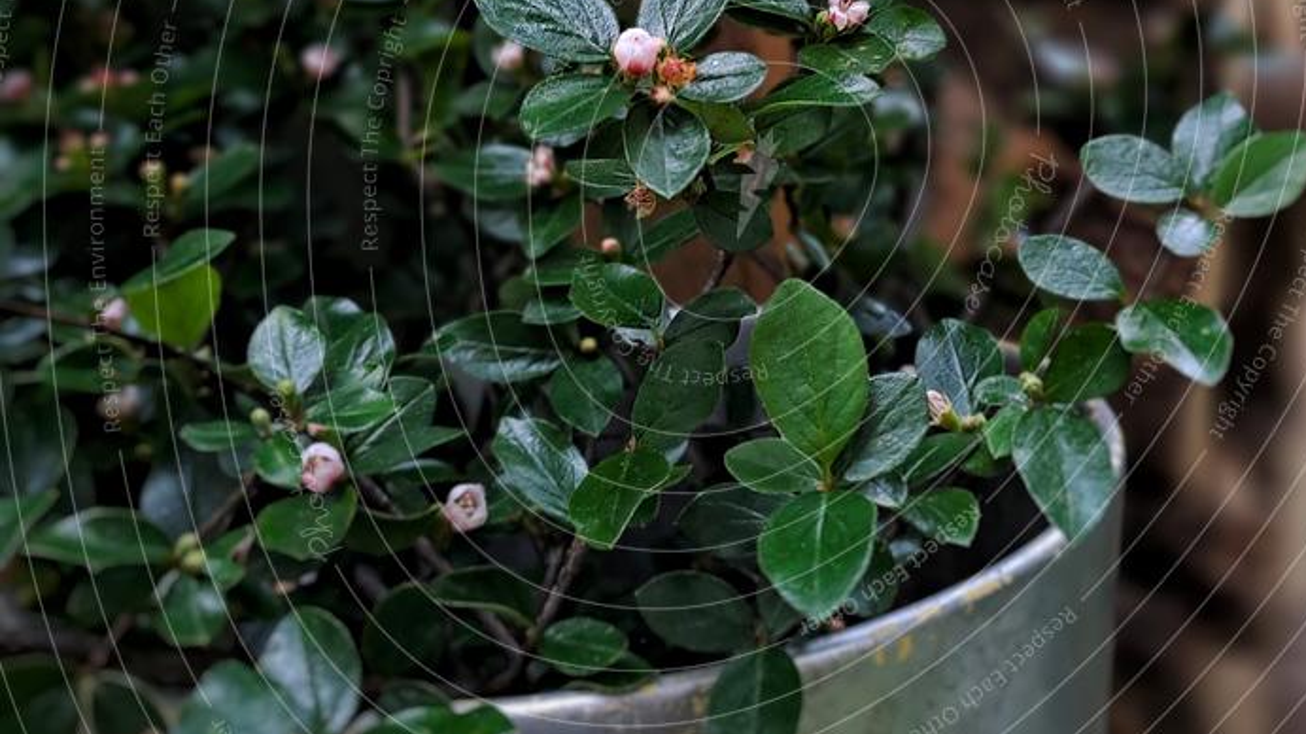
1. Looking at this photo, what's the depth of the point at (991, 390)?
Options: 759 mm | 362 mm
362 mm
2. Can you tell how far the dark green leaf located at (809, 369) is from the camera?
Options: 523 mm | 346 mm | 789 mm
346 mm
3. Estimate, in the real 3D scene, the distance from the dark green leaf located at (809, 369) to the point at (804, 337).
5 mm.
4. The point at (1100, 366) — depth?
Options: 170 mm | 363 mm
363 mm
5. Length of the straight line joining the point at (1100, 366) and the point at (991, 390)?
17 mm.
